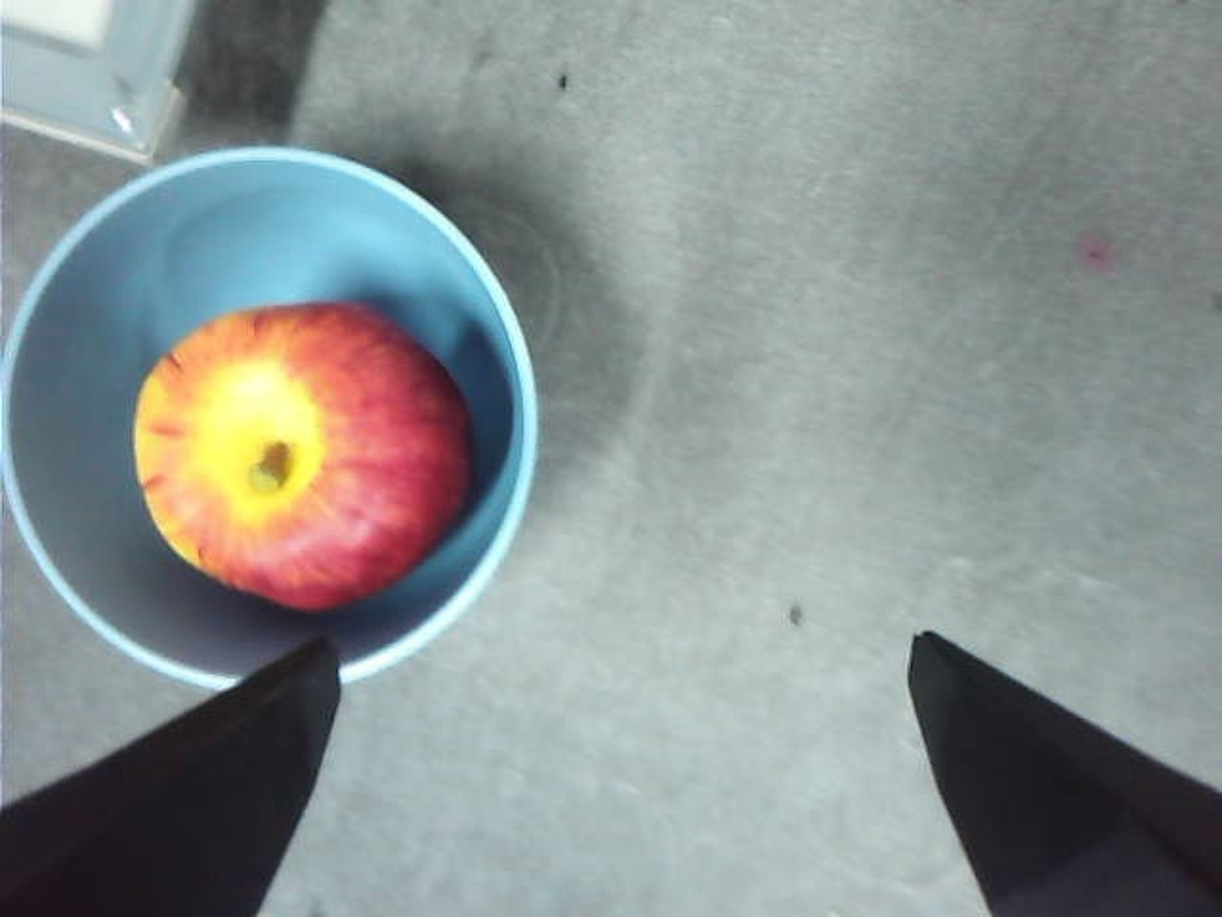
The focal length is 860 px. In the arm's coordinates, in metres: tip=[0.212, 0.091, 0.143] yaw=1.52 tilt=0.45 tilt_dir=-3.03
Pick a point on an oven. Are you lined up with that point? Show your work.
Oven: at (75, 58)
Going straight down, the gripper lands at: (659, 588)
Gap right in the image ~ -0.155 m
Gap up in the image ~ 0.140 m
Image right, in the arm's axes = (cos(yaw), sin(yaw)) = (cos(1.52), sin(1.52)) = (0.051, 0.999)
Image up, in the arm's axes = (-sin(yaw), cos(yaw)) = (-0.999, 0.051)
Move = gap right * image right + gap up * image up = -0.155 * (0.051, 0.999) + 0.140 * (-0.999, 0.051) = (-0.148, -0.148) m
Goal = tip + move = (0.212, 0.091) + (-0.148, -0.148) = (0.064, -0.057) m
Distance to move = sqrt((-0.148)**2 + (-0.148)**2) = 0.209 m
Lined up (within 0.02 m)? 0.209 >= 0.02, so no
